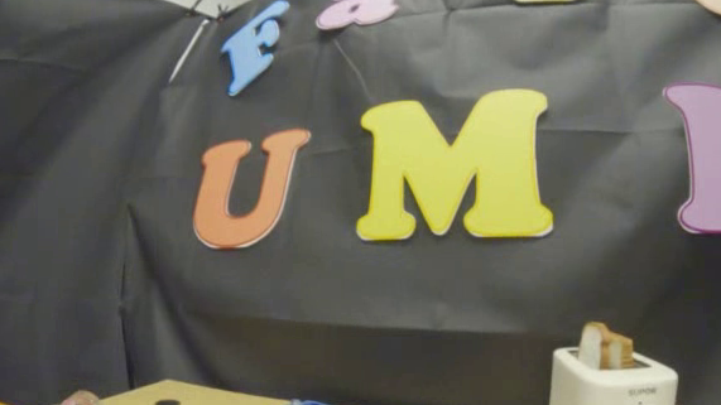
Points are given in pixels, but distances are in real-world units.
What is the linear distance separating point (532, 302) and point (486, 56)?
572 mm

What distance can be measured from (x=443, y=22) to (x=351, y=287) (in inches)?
27.86

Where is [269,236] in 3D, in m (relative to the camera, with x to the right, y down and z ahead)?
(-0.195, 0.074, 0.849)

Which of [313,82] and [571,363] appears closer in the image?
[571,363]

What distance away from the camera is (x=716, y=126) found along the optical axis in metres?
0.46

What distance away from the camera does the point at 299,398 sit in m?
0.72

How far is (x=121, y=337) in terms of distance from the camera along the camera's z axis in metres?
0.92

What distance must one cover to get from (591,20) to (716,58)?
0.28 m

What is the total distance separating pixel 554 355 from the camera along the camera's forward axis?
492mm

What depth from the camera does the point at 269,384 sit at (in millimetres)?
755

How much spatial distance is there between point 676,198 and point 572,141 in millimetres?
206

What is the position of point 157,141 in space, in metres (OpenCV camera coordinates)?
(-0.656, -0.254, 1.172)

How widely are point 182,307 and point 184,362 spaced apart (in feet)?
0.52

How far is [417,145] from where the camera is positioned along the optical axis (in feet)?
2.52

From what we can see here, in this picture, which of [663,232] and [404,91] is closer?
[663,232]

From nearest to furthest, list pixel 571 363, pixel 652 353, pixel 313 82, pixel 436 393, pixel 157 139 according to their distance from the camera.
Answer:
1. pixel 571 363
2. pixel 652 353
3. pixel 436 393
4. pixel 313 82
5. pixel 157 139

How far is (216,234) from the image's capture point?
919 millimetres

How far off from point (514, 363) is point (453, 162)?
1.364 feet

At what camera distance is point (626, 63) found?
61.3cm

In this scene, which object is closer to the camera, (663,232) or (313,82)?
(663,232)

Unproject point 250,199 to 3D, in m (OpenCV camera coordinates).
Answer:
(-0.254, -0.016, 0.917)

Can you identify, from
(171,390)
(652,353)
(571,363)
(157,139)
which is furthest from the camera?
(157,139)

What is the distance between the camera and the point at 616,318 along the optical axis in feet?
1.66
